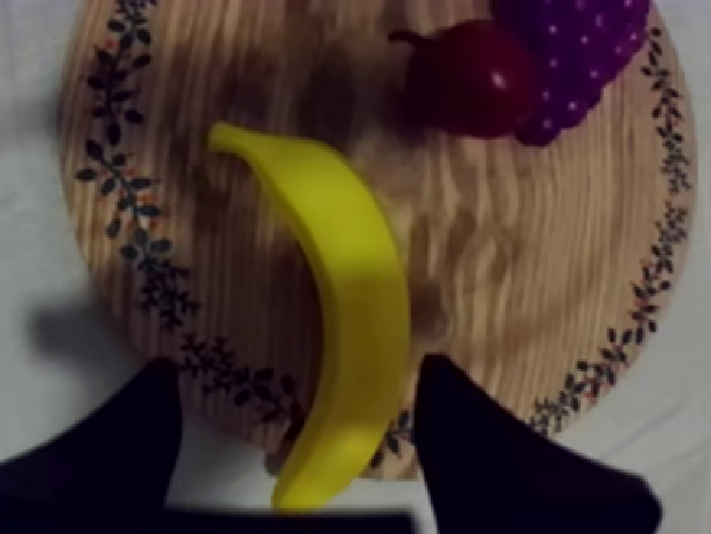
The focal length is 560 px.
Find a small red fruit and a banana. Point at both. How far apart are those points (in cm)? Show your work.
Small red fruit: pixel (478, 81), depth ≈ 18.9 cm
Banana: pixel (356, 274), depth ≈ 18.4 cm
Gap across the image ≈ 8.3 cm
Depth gap = 18.9 - 18.4 = 0.5 cm
Total distance = sqrt(gap across the image^2 + depth gap^2) = sqrt(8.3^2 + 0.5^2) = 8.3 cm
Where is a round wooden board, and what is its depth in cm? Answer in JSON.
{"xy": [514, 274], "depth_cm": 23.5}
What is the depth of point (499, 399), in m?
0.233
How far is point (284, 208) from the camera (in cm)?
19.2
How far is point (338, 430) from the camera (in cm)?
18.7
